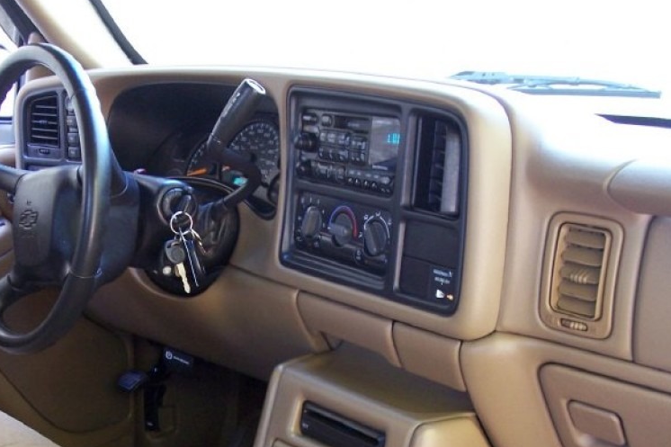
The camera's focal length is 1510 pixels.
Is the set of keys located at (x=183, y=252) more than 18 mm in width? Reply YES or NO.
YES.
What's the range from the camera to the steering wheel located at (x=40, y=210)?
Depth: 182.4 cm.
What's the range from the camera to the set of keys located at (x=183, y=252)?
Around 187.5 cm.
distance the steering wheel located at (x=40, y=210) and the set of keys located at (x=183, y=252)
My estimate is 18.5 cm.
